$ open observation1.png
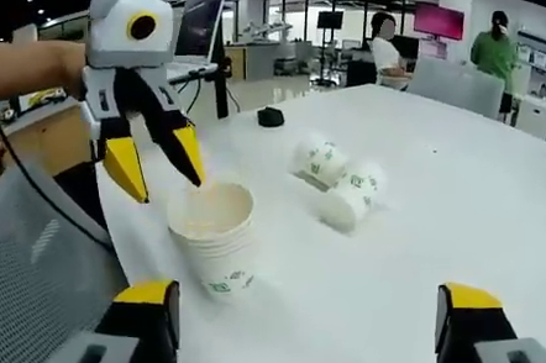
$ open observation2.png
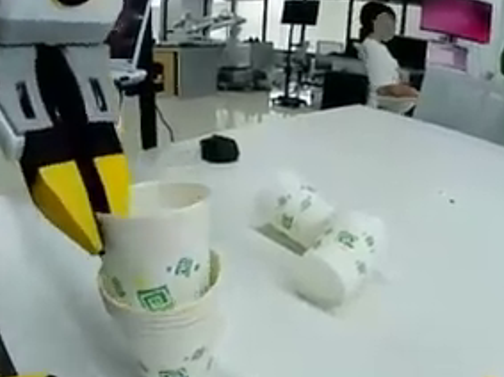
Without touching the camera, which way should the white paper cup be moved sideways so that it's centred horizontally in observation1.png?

left

